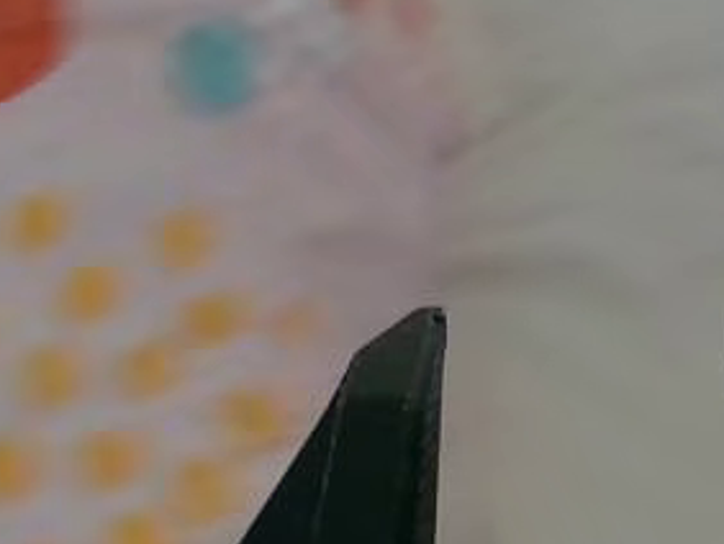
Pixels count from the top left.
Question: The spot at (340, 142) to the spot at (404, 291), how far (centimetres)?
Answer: 4.9 centimetres

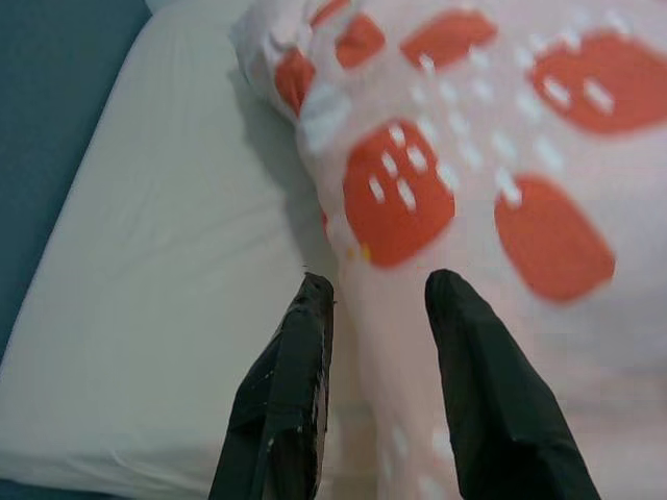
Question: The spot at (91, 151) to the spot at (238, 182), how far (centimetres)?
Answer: 27.4 centimetres

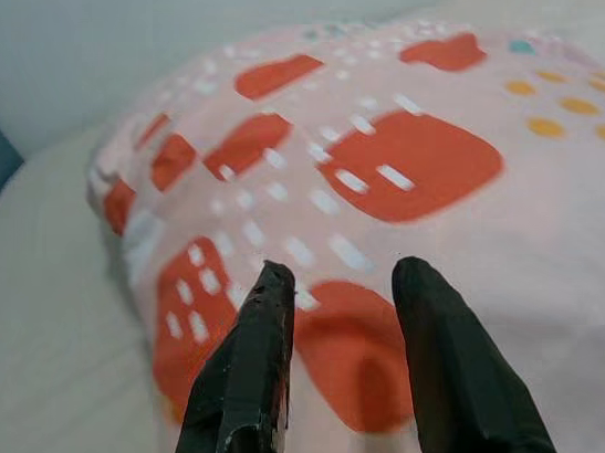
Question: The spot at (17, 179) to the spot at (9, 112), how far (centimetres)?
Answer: 15.4 centimetres

